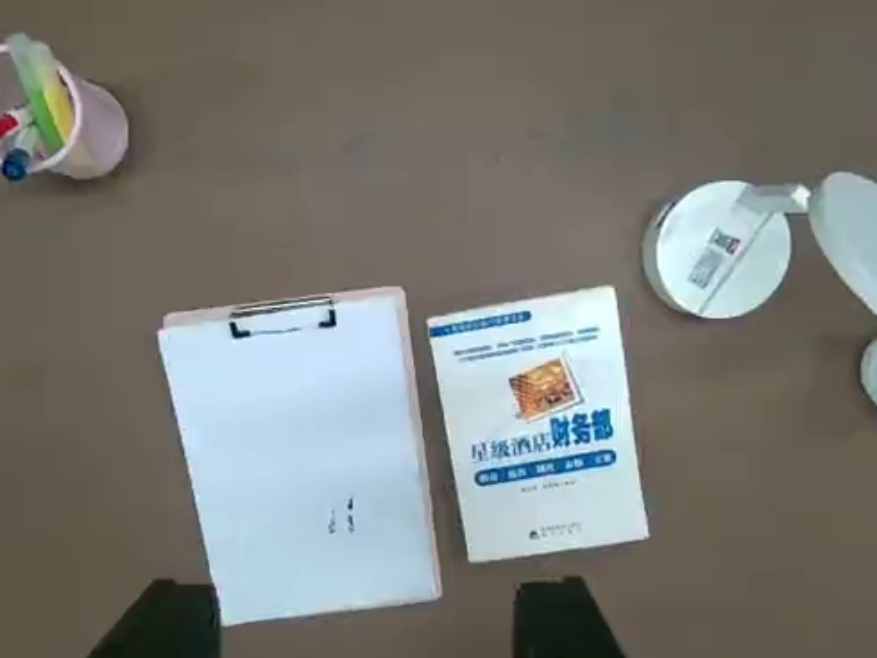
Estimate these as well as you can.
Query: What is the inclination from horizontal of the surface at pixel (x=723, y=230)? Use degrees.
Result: 4
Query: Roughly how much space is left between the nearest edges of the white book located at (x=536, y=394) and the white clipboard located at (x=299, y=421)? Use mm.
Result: 18
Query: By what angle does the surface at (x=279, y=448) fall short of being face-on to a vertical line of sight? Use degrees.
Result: 2
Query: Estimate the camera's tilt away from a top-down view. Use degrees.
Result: 7
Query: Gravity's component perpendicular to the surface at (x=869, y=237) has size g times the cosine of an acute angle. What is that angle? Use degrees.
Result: 49
